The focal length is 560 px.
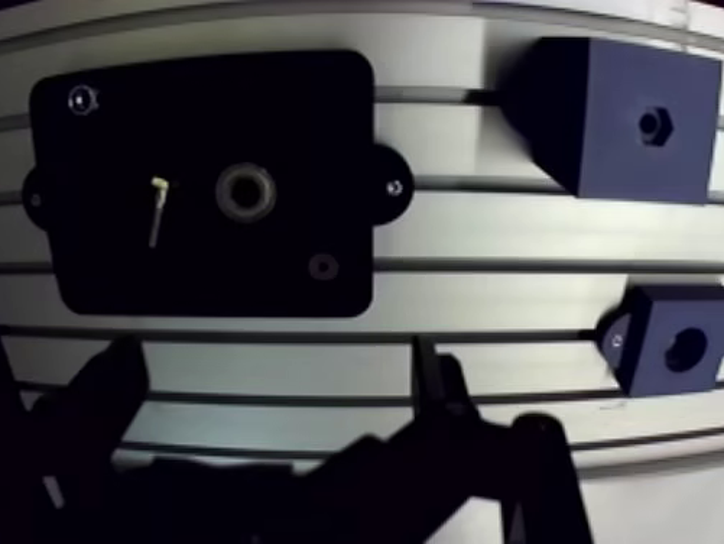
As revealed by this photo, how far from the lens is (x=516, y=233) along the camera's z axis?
1.051 ft

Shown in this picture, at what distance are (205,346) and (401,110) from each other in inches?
7.65

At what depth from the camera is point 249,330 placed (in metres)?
0.350

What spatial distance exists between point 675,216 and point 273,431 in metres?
0.311

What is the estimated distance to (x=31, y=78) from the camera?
0.282 meters

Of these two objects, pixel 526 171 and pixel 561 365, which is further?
pixel 561 365

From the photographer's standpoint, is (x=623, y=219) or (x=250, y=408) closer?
(x=623, y=219)

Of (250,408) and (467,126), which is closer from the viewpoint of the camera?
(467,126)

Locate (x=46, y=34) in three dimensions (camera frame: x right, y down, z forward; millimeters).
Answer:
(-194, -147, 278)

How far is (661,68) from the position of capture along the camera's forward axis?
21.4cm

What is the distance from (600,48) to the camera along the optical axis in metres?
0.212

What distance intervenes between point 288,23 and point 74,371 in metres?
0.286

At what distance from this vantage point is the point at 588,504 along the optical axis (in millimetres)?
402

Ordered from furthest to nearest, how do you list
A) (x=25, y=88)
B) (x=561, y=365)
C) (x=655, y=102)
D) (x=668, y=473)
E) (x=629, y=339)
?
1. (x=668, y=473)
2. (x=561, y=365)
3. (x=629, y=339)
4. (x=25, y=88)
5. (x=655, y=102)

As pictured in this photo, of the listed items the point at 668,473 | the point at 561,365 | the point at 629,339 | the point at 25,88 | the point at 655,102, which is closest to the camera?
the point at 655,102

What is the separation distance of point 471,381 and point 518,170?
0.144 m

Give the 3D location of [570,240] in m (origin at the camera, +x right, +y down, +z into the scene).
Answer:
(0.127, -0.019, 0.321)

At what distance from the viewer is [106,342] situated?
1.164ft

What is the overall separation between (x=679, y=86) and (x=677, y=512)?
39.0 cm

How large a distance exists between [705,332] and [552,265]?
0.394 feet

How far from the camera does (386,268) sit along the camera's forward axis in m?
0.336

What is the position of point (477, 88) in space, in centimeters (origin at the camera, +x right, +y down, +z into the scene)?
(6.4, -10.3, 29.4)

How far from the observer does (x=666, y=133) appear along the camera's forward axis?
227 mm
